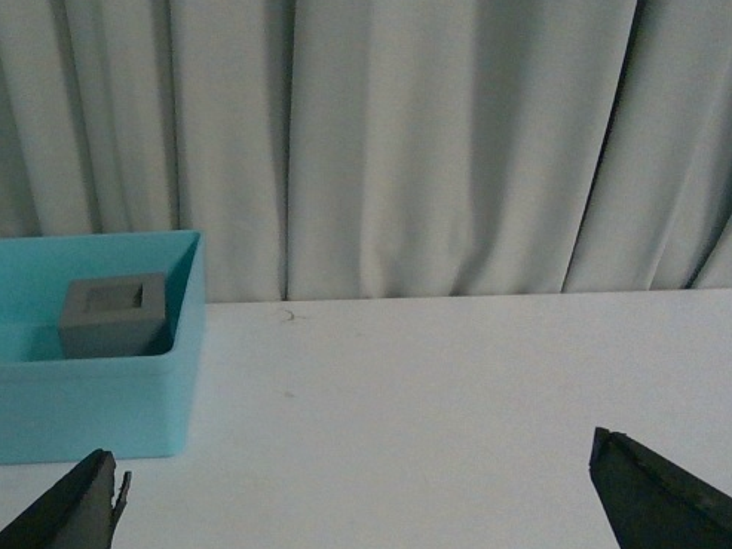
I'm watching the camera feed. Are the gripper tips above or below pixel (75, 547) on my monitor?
above

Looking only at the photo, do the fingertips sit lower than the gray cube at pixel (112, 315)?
yes

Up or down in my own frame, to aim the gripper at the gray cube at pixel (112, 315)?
down

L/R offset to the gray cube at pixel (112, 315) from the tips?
0.155 m left

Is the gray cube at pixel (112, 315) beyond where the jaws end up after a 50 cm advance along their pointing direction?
no

